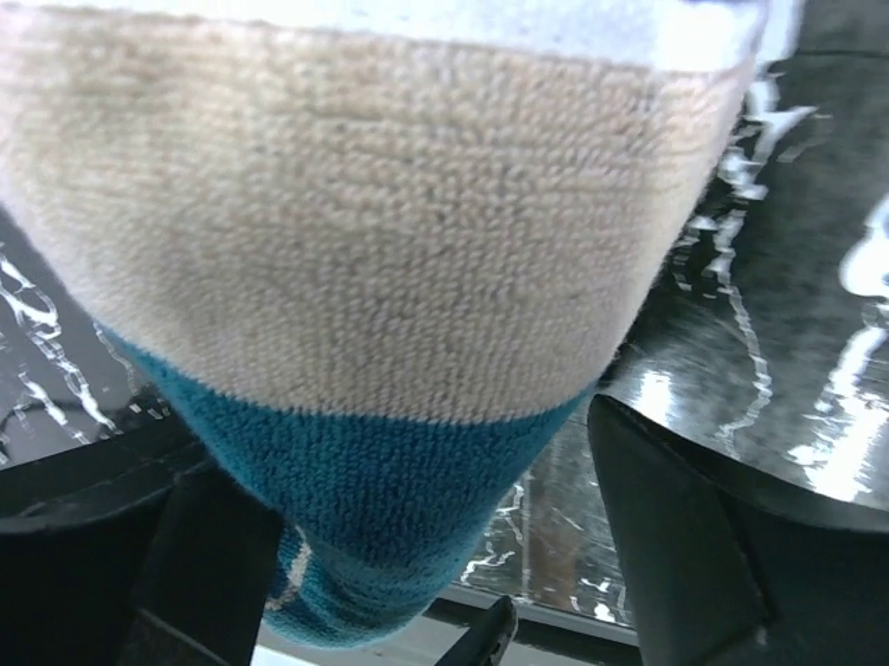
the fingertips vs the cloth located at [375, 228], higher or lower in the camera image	lower
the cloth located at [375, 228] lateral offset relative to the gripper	0.6 centimetres to the left
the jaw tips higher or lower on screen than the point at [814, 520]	higher
